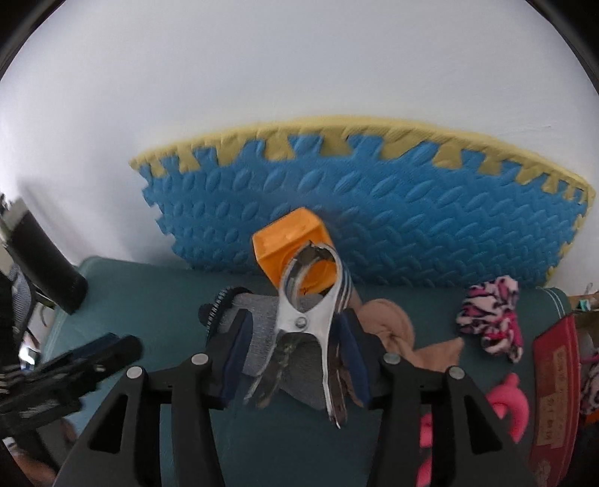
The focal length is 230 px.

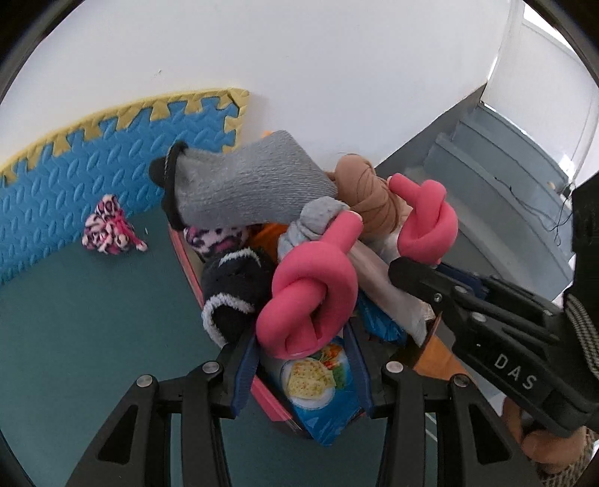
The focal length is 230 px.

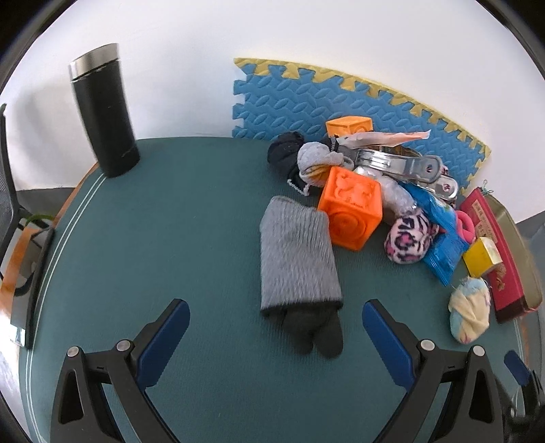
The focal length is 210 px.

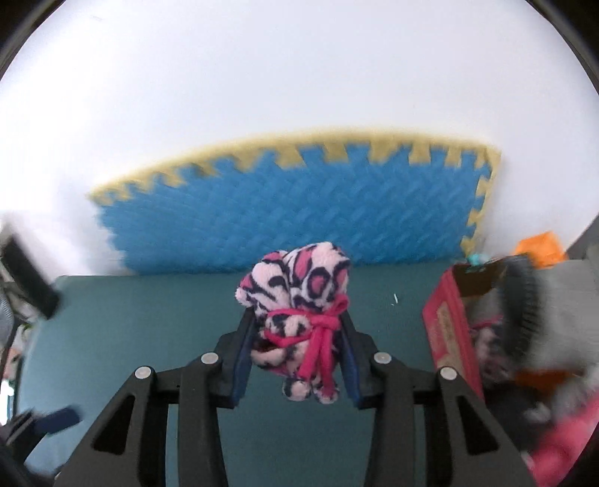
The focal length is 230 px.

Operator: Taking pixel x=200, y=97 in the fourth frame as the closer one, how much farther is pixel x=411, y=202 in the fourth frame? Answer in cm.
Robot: 5.1 centimeters.
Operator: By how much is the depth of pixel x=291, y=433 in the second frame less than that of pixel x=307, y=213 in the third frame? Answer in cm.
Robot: 6.2 centimeters.
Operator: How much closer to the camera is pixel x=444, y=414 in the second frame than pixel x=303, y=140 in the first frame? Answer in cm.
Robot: 10.6 centimeters.
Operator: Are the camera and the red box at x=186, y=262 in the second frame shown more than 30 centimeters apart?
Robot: No.
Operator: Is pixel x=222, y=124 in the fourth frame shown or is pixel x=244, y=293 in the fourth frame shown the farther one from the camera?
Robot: Pixel x=222, y=124 in the fourth frame shown.
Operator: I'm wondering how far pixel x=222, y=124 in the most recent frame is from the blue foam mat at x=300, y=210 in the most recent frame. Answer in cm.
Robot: 13.2 centimeters.
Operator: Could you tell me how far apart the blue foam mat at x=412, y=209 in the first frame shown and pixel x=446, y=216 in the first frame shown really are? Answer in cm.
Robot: 3.6 centimeters.
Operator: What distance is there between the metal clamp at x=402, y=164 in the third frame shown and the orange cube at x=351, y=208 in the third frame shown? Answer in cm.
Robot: 9.1 centimeters.
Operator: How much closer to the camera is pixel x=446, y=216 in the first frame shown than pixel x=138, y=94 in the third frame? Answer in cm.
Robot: 7.7 centimeters.
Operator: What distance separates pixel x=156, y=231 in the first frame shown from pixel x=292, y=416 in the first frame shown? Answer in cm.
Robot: 28.2 centimeters.
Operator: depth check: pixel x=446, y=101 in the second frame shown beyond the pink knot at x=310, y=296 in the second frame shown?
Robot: Yes.
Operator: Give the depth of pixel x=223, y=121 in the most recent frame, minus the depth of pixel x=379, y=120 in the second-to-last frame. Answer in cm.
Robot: -7.7 centimeters.
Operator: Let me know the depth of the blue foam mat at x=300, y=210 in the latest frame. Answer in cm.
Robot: 25.8 centimeters.
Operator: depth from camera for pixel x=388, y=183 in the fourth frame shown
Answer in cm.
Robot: 23.1 centimeters.
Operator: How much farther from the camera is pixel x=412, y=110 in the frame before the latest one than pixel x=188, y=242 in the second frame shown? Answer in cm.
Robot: 12.0 centimeters.
